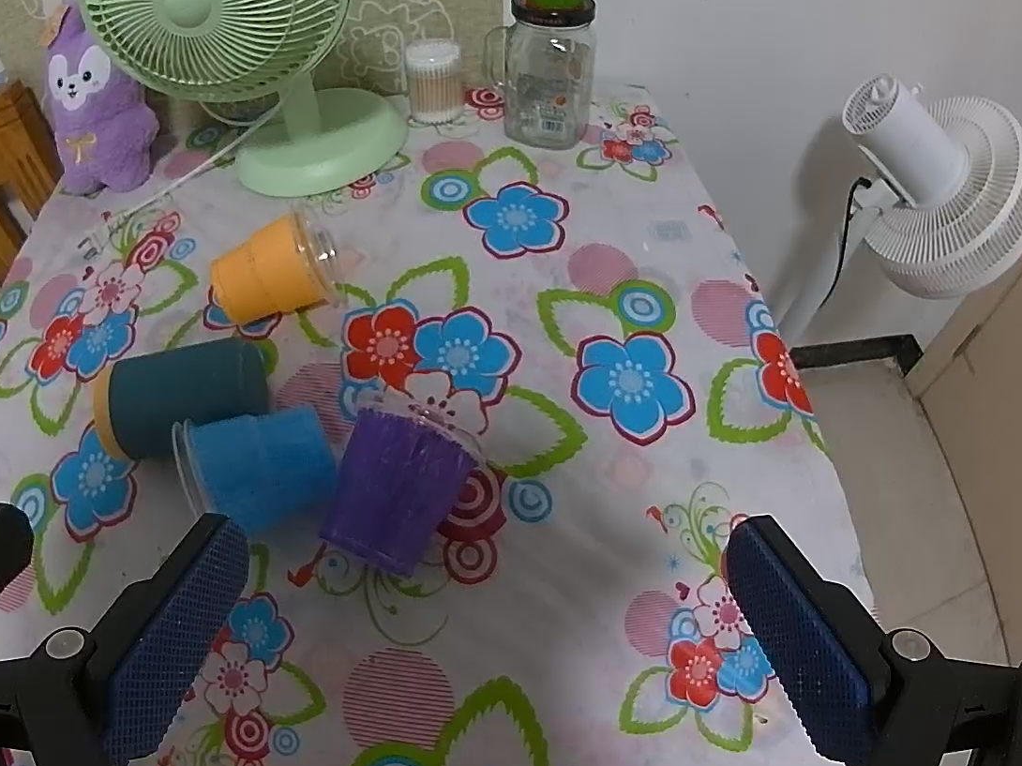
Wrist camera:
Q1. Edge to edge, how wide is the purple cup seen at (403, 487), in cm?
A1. About 6 centimetres across.

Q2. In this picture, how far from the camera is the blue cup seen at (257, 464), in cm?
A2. I'd say 28 centimetres.

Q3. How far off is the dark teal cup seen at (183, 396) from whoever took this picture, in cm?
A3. The depth is 31 centimetres.

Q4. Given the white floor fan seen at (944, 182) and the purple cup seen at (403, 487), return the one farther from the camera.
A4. The white floor fan is more distant.

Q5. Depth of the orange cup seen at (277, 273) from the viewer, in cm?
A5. The orange cup seen at (277, 273) sits about 37 centimetres away.

